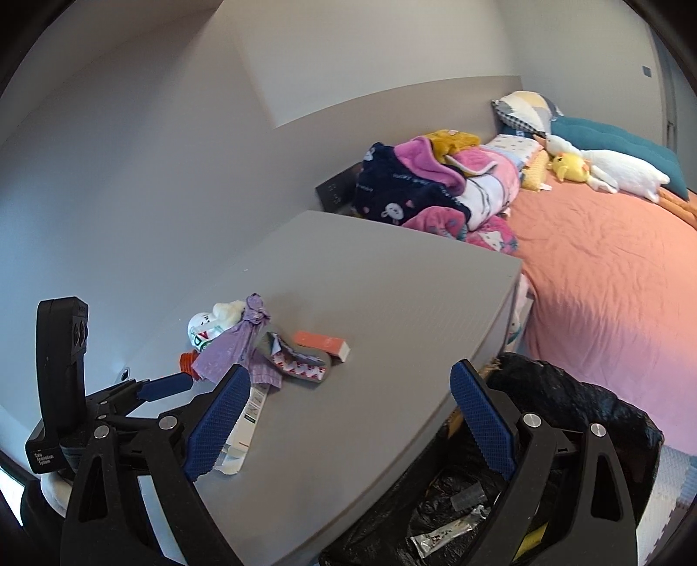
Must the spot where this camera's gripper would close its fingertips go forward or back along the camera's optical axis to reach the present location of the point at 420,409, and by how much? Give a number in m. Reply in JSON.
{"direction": "forward", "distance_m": 0.091}

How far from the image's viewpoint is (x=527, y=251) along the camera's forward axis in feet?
2.147

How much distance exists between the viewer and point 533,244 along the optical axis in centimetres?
66.9

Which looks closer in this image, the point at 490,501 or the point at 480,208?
the point at 490,501

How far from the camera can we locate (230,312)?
1.142 feet

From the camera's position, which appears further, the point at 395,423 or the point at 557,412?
the point at 557,412

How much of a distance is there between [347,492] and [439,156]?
73.1 centimetres

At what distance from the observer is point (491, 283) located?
293 millimetres

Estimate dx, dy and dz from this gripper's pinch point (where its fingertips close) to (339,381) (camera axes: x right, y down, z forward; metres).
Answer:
(-0.011, 0.055, 0.139)

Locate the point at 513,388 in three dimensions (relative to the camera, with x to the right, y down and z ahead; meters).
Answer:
(0.232, 0.133, 0.309)

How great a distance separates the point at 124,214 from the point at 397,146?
23.40 inches

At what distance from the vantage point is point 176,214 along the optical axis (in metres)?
0.425

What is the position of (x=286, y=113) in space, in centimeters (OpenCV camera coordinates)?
(-14.1, -40.4, 49.4)

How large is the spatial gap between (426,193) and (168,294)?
1.890 feet

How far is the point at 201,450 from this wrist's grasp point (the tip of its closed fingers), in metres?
0.081

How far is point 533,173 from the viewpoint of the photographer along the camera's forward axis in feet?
2.930

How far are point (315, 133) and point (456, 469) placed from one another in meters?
0.768

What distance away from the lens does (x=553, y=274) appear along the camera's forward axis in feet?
1.893

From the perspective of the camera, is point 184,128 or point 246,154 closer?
point 184,128

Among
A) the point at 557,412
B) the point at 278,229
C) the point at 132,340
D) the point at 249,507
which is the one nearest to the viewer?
the point at 249,507

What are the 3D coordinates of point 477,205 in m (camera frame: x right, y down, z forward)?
(0.335, -0.229, 0.615)

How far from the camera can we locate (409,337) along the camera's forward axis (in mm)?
282

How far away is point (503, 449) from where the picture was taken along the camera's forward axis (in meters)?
0.063

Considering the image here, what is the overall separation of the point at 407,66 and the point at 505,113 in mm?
916

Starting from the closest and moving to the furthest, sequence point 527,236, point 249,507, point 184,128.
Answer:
point 249,507 → point 184,128 → point 527,236

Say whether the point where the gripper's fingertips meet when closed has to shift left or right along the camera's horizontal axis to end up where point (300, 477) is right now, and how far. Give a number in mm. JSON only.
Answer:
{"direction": "left", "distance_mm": 46}

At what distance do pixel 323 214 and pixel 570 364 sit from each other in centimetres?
82.5
